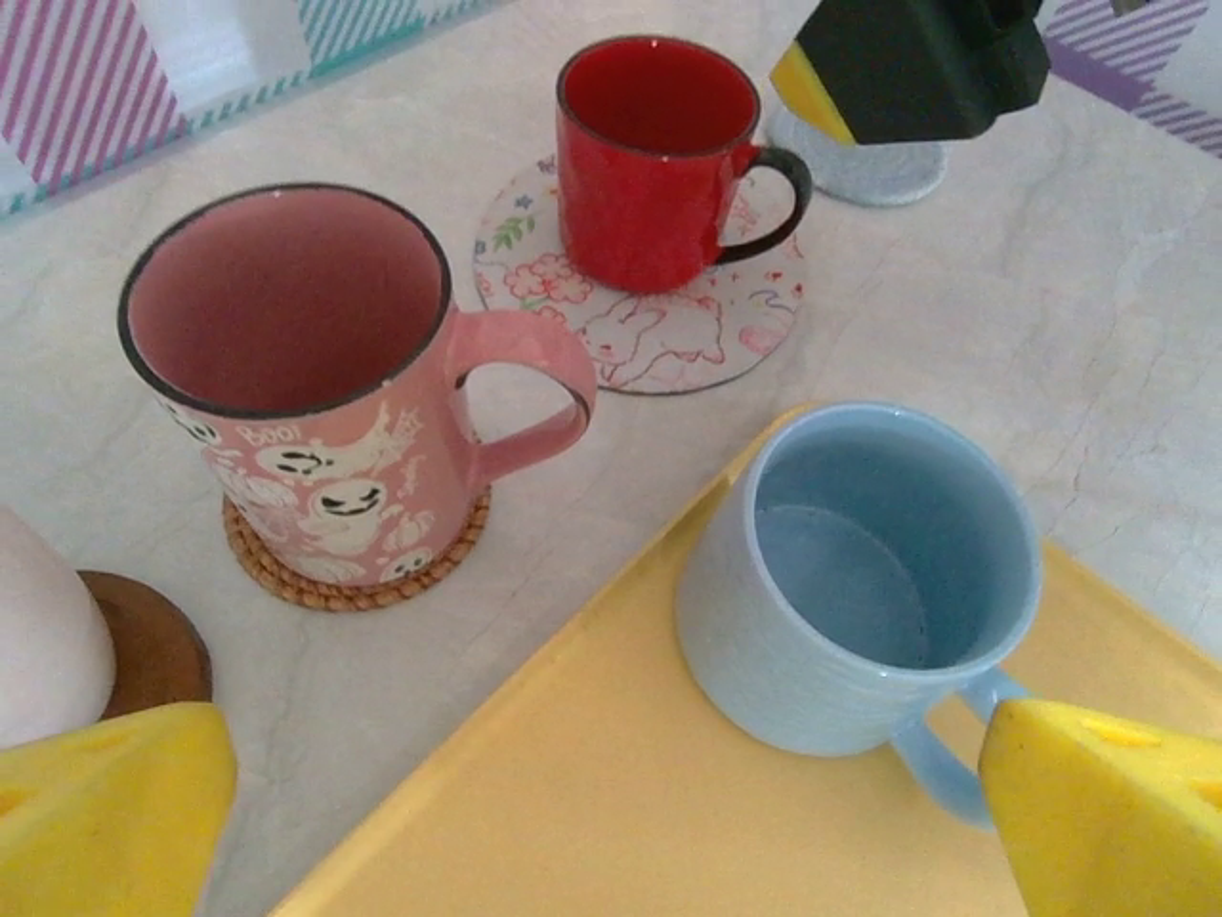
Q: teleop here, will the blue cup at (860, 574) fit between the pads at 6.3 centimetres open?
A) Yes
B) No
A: B) No
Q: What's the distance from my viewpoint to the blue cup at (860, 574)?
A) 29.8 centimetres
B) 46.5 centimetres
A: A) 29.8 centimetres
